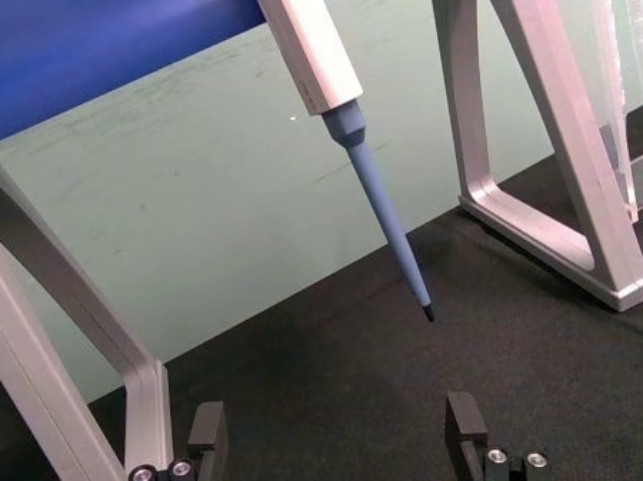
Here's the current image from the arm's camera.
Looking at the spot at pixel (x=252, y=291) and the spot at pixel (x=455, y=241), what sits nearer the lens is the spot at pixel (x=455, y=241).
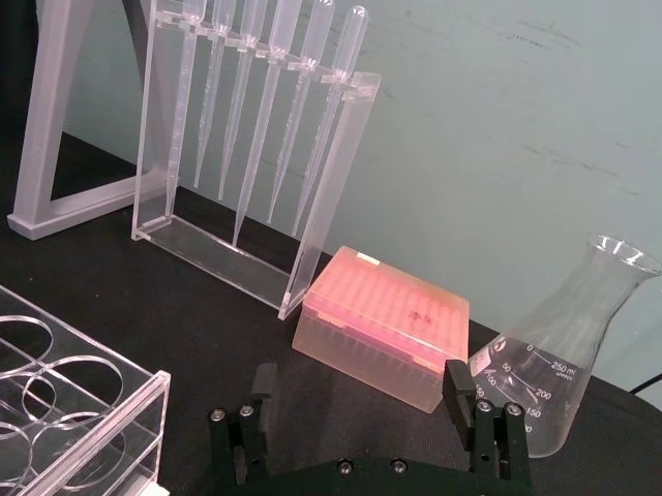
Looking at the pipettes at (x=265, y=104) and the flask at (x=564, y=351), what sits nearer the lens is the flask.
